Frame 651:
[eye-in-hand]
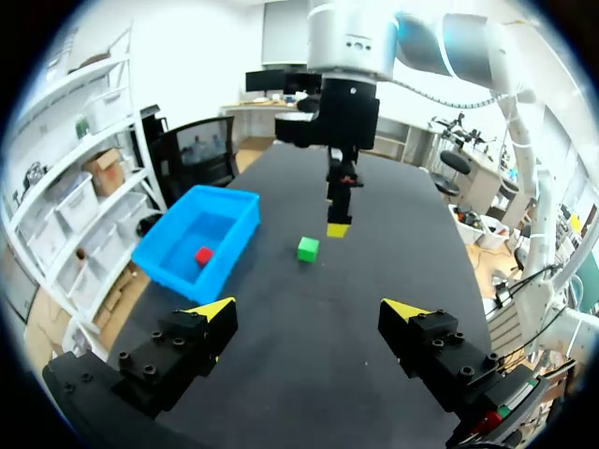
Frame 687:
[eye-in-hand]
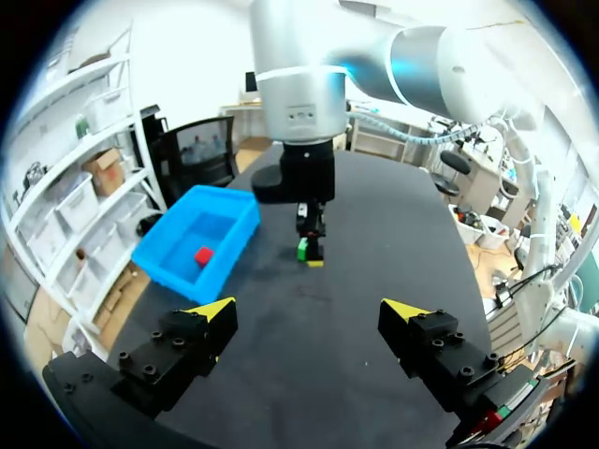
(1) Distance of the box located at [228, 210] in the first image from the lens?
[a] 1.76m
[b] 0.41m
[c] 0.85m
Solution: b
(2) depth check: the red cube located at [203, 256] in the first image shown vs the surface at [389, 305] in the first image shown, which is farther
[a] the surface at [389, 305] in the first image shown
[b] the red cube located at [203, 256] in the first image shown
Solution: b
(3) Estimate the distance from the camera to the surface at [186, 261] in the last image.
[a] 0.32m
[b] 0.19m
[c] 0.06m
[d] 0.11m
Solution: a
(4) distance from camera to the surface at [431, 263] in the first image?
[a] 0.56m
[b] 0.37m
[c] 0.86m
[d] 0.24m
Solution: b
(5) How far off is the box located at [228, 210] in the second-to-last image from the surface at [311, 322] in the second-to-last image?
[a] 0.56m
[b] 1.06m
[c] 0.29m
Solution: c
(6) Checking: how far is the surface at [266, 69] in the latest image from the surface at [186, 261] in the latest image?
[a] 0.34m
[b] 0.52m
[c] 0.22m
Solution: a
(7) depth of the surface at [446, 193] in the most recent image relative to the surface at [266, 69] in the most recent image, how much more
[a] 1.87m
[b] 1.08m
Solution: b
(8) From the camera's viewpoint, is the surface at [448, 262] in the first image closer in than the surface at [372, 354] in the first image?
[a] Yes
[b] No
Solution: b
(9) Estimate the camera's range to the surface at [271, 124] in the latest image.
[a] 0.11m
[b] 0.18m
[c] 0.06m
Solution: b
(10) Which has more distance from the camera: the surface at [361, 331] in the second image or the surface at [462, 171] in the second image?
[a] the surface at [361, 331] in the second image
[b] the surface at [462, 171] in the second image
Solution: b
